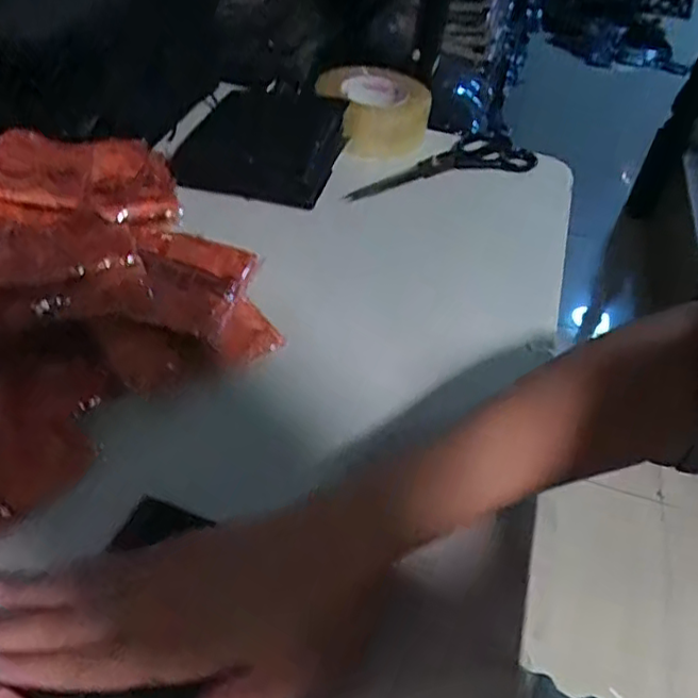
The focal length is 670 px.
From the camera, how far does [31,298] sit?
1.457ft

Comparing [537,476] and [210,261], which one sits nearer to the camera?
[537,476]

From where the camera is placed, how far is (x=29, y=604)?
32.9 centimetres

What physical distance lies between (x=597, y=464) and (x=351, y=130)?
51.5 cm

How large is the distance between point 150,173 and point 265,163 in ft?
0.351

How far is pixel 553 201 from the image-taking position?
773mm

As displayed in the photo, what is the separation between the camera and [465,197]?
736mm

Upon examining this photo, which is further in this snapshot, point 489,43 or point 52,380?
point 489,43

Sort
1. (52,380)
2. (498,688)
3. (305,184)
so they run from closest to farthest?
(498,688) < (52,380) < (305,184)

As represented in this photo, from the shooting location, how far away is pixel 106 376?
0.445m

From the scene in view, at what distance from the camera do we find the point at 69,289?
0.463m

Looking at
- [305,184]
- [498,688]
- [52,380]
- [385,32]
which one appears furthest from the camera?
[385,32]

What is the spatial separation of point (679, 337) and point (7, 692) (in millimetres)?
380

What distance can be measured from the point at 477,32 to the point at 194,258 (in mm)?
950

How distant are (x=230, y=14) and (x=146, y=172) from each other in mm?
335

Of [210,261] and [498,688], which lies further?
[210,261]

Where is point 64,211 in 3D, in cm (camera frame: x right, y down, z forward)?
(-21.6, -10.4, 50.4)

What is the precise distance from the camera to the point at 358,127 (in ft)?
2.493

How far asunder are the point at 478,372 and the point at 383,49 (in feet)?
1.901

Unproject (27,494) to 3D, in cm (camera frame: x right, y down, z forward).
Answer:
(-18.9, 8.5, 39.0)

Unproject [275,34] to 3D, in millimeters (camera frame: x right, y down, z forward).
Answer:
(-98, -415, 879)

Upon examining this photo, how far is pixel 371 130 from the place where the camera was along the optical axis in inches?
29.85

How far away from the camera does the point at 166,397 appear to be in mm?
442
